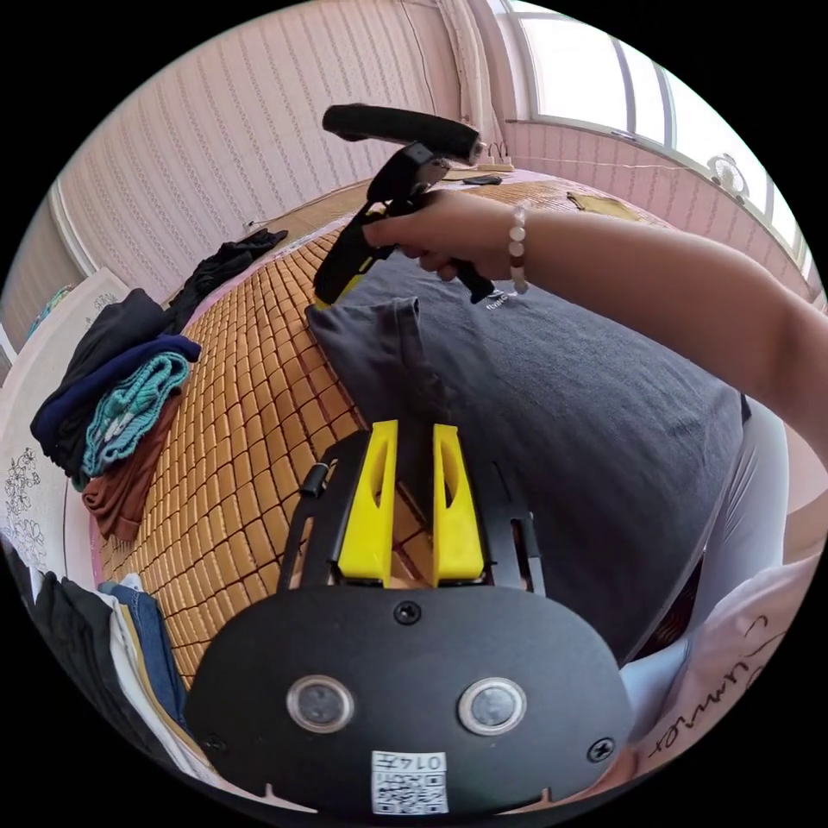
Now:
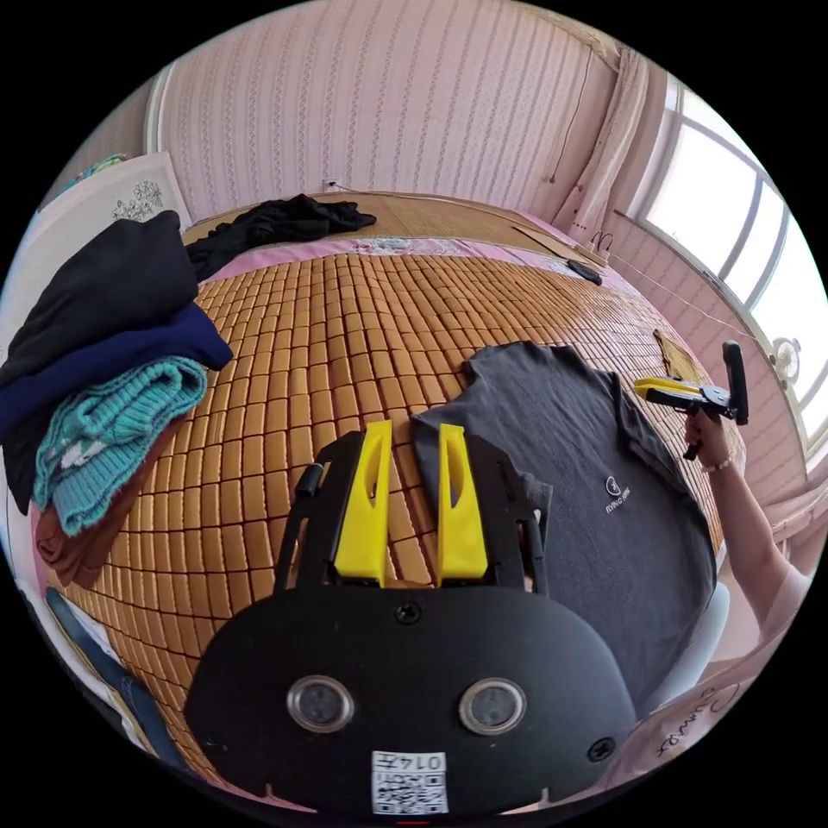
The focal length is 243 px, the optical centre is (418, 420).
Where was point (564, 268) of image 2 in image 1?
[459, 186]
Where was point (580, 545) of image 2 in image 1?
[452, 337]
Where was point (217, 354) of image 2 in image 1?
[191, 348]
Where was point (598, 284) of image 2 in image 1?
[497, 184]
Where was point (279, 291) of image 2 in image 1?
[227, 308]
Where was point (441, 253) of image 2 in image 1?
[337, 227]
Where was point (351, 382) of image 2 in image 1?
[269, 324]
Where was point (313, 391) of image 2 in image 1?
[249, 340]
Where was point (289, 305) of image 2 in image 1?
[234, 312]
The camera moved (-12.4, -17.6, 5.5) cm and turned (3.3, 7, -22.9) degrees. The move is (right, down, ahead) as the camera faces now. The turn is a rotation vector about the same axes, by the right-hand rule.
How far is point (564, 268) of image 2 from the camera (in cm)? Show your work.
Match in image 1: (459, 186)
Lens distortion: too large to triangulate
Depth ≈ 64.1 cm
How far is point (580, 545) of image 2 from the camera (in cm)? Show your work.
Match in image 1: (452, 337)
Lens distortion: too large to triangulate
Depth ≈ 18.6 cm
